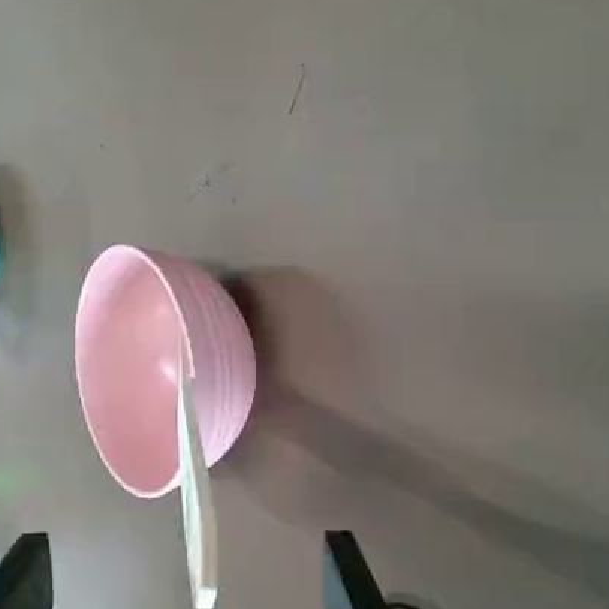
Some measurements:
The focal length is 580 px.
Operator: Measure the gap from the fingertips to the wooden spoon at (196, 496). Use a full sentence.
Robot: The distance separating the wooden spoon at (196, 496) from the fingertips is 1.7 cm.
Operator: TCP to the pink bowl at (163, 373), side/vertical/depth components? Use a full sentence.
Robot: The gripper-frame move from the fingertips to the pink bowl at (163, 373) is 2.5 cm left, 1.6 cm up and 17.4 cm forward.
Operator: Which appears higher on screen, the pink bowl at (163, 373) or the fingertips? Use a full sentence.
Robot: In the picture, the pink bowl at (163, 373) appears higher than the fingertips.
